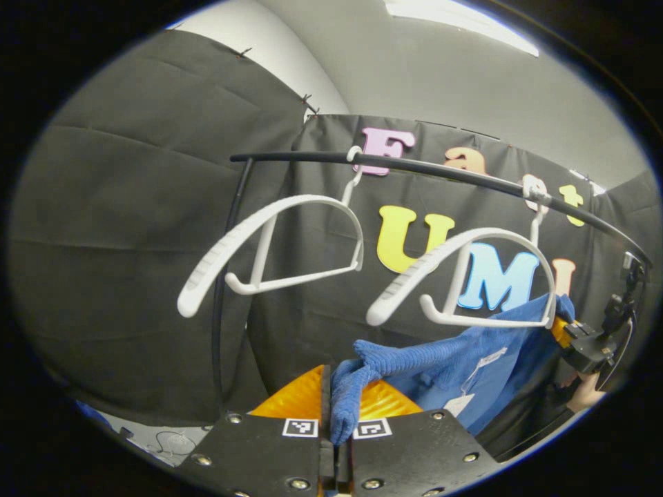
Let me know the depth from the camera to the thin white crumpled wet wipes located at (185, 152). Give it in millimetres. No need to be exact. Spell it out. thin white crumpled wet wipes not visible
